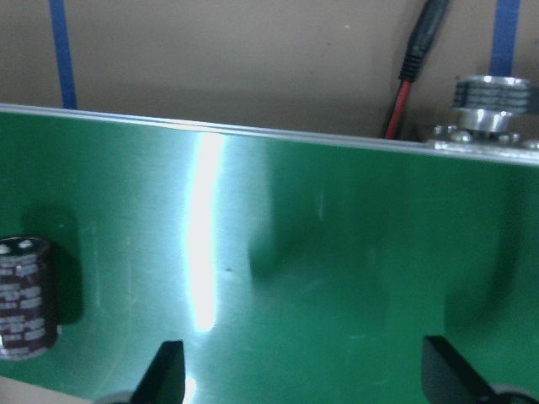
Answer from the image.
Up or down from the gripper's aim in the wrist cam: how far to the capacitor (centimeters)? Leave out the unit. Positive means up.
0.5
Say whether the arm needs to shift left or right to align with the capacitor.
left
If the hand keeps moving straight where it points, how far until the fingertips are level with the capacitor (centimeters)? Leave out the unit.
1.8
